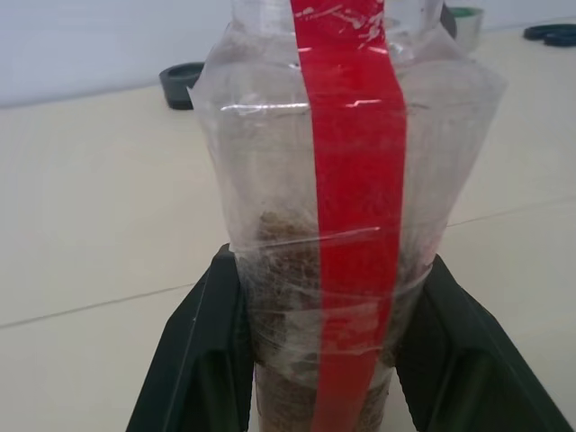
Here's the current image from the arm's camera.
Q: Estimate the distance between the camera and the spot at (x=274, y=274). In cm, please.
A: The camera is 6.1cm from the spot at (x=274, y=274).
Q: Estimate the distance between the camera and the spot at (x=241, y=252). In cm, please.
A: The camera is 6.5cm from the spot at (x=241, y=252).
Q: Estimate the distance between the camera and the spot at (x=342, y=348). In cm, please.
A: The camera is 6.3cm from the spot at (x=342, y=348).
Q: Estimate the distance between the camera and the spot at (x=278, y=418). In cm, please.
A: The camera is 7.5cm from the spot at (x=278, y=418).
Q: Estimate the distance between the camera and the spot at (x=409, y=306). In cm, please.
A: The camera is 6.4cm from the spot at (x=409, y=306).
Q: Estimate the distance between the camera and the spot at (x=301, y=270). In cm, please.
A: The camera is 5.9cm from the spot at (x=301, y=270).
